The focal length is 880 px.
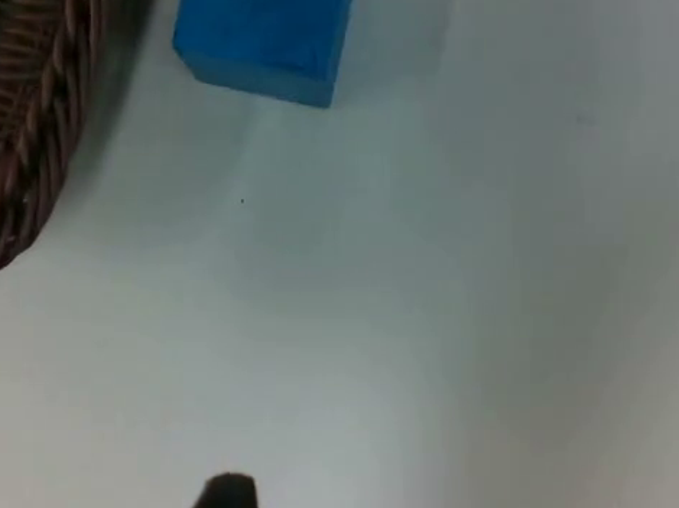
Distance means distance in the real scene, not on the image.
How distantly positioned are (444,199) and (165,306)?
0.359 ft

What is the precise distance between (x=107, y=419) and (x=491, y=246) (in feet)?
0.51

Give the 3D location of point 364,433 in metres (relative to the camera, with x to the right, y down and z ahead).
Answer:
(0.009, 0.066, 0.319)

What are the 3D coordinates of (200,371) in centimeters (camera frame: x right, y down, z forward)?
(-5.1, 4.4, 32.2)

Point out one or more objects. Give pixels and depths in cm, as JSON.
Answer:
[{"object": "blue cube", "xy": [269, 3], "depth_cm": 27.6}]

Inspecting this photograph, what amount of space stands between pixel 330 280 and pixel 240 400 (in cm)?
5.5

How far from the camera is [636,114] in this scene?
0.32m

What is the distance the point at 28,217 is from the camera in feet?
0.88

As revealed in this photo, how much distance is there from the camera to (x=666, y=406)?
31.5 cm

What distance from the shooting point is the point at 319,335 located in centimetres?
32.1

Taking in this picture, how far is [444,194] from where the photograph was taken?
0.32m

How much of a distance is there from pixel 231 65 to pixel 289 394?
0.12 metres

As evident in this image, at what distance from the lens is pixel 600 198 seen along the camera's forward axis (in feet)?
1.05

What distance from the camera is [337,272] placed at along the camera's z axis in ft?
1.05

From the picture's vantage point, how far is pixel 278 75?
0.29 meters
